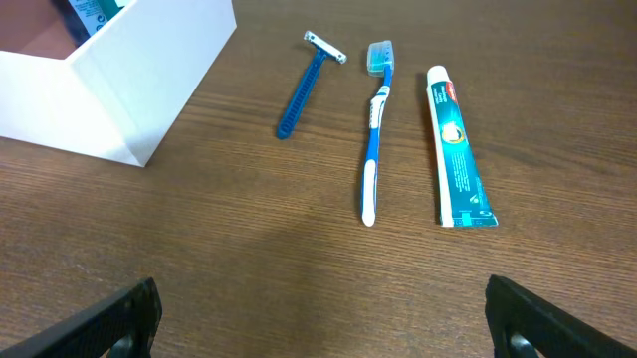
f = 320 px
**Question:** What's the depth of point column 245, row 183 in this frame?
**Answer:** 9.2in

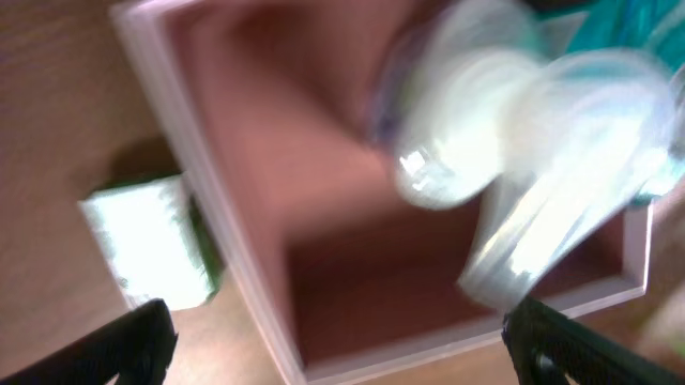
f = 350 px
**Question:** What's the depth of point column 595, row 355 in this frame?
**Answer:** 2.5in

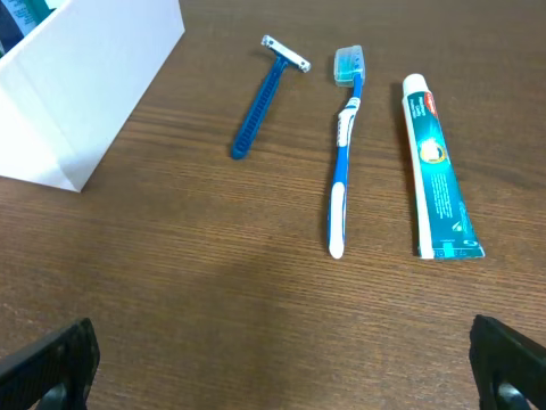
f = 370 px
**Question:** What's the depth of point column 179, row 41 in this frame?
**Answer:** 13.2in

